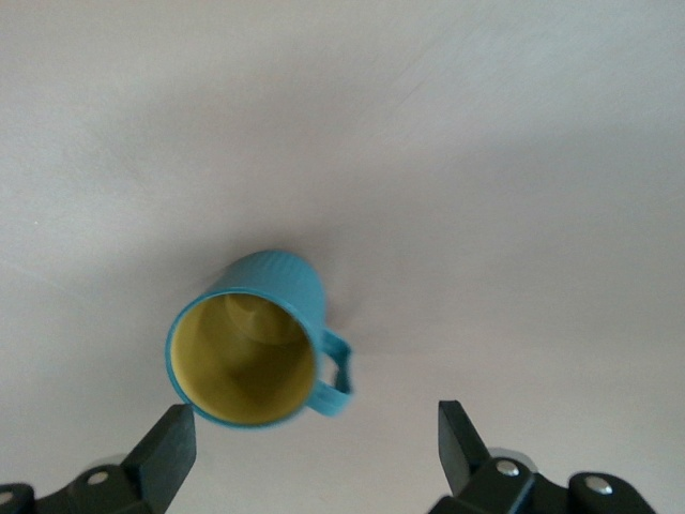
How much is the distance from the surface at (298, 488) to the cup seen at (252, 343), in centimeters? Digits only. 15.4
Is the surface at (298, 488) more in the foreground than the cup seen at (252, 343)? nope
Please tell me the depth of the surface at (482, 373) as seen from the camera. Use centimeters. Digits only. 33.4
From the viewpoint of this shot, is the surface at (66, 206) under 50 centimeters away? yep
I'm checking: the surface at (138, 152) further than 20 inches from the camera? nope
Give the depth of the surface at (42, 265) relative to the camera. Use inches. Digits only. 12.4
